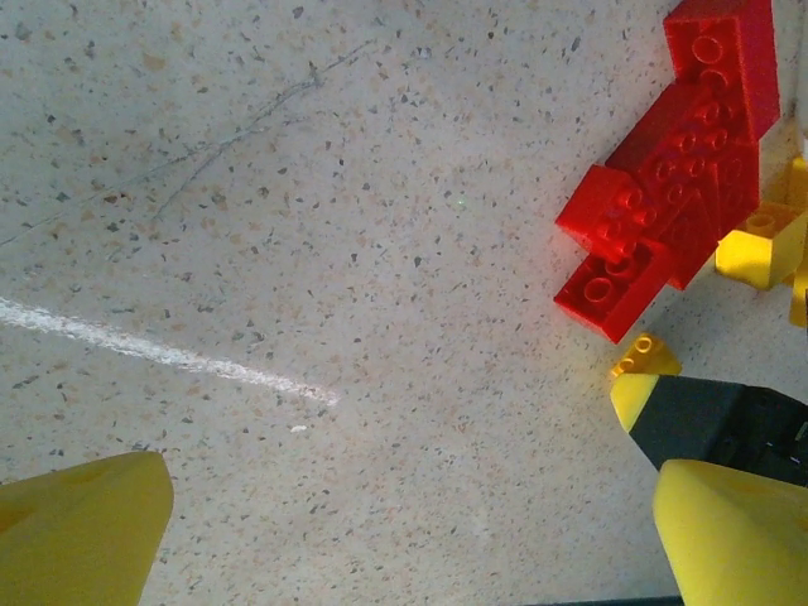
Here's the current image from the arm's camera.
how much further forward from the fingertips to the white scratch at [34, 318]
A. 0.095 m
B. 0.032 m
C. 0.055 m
C
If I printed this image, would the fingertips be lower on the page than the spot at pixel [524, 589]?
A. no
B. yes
A
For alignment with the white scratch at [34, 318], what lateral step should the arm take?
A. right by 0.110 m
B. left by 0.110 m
B
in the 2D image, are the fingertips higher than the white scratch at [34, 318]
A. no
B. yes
A
